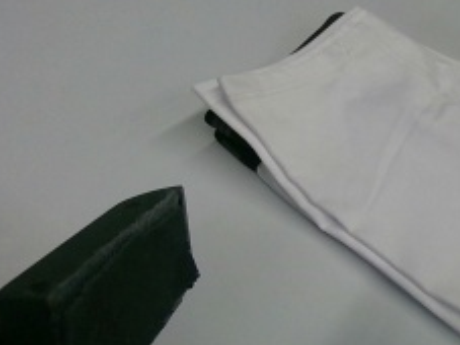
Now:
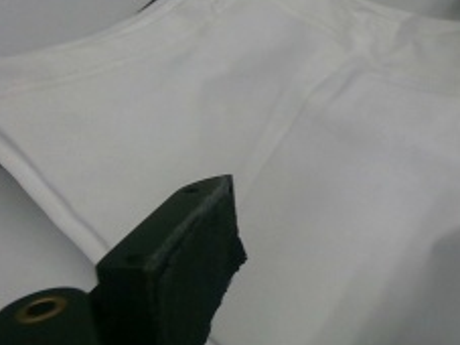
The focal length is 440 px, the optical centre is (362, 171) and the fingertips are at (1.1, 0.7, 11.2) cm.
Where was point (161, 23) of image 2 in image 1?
[315, 60]
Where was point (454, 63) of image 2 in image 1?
out of view
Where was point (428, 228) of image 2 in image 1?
out of view
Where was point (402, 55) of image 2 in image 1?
out of view
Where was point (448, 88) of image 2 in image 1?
out of view
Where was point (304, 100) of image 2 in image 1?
[416, 120]
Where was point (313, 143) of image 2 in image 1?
[424, 148]
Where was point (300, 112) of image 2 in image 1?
[413, 128]
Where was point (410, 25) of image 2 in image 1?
out of view
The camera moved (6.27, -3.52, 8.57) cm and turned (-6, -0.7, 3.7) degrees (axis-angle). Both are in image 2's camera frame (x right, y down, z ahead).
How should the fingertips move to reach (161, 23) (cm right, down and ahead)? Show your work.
In image 1: (315, 60)
Lens distortion: small
Corrected for the turn = (315, 60) rotated by (6, 0.7, -3.7) degrees = (310, 13)
Shift in x = 310 − 161 = 149 px
Pixels from centre = 310 − 362 = -52 px
Depth = (focal length × move right − pixels from centre × move ahead) ÷ shift = (440 × 6.27 − (-52) × 8.57) ÷ 149 = (2758.8 − (-445.64)) ÷ 149 = 3204.44 ÷ 149 = 21.5 cm
Right of the camera = (x − centre x) × depth ÷ focal length = (161 − 362) × 21.5 ÷ 440 = -9.8 cm
Down from the camera = (y − centre y) × depth ÷ focal length = (23 − 171) × 21.5 ÷ 440 = -7.2 cm
From the fingertips = (right, down, depth) − fingertips = (-9.8, -7.2, 21.5) − (1.1, 0.7, 11.2) = (-10.9, -7.9, 10.3) cm
If I closed now, would that point be between the fingertips? no
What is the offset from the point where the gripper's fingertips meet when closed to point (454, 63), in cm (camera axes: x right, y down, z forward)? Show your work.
In image 1: out of view, so can't triangulate
Depth ≈ 23.6 cm
Right of the camera = (x − centre x) × depth ÷ focal length = (454 − 362) × 23.6 ÷ 440 = 4.9 cm
Down from the camera = (y − centre y) × depth ÷ focal length = (63 − 171) × 23.6 ÷ 440 = -5.8 cm
From the fingertips = (right, down, depth) − fingertips = (4.9, -5.8, 23.6) − (1.1, 0.7, 11.2) = (3.8, -6.5, 12.4) cm
If I closed now, would that point be between the fingertips? no
